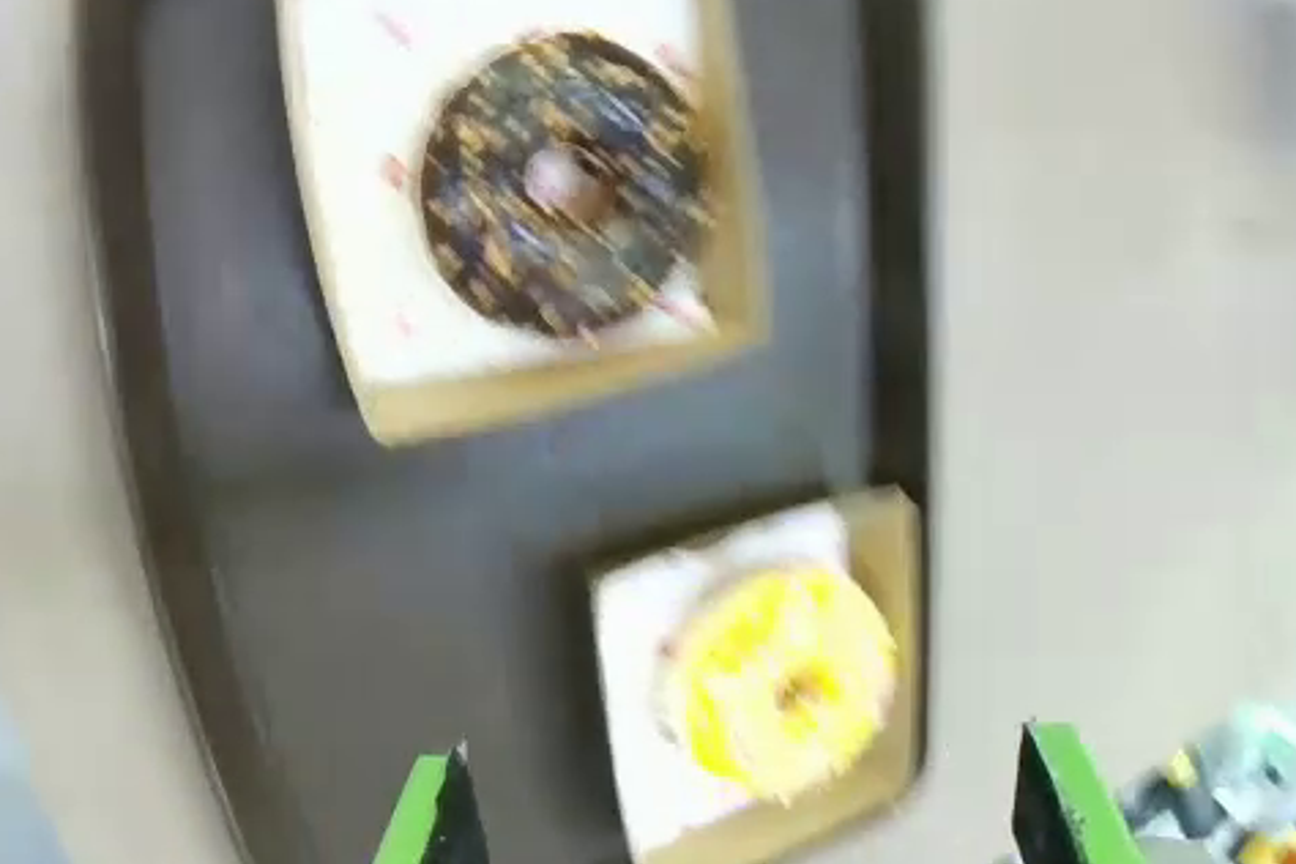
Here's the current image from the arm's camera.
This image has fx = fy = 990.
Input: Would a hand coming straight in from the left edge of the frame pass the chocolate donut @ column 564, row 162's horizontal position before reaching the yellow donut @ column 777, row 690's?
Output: yes
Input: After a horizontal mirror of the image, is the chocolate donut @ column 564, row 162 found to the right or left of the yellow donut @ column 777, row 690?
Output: right
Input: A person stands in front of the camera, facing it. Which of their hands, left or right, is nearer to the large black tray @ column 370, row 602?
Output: right
